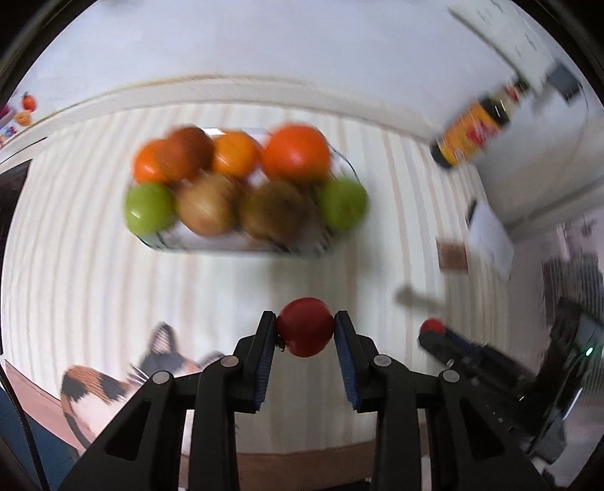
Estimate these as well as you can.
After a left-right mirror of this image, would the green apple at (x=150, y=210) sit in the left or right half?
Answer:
Right
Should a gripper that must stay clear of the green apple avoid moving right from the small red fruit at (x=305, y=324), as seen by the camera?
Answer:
No
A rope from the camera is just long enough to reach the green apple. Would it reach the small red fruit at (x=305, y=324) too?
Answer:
Yes
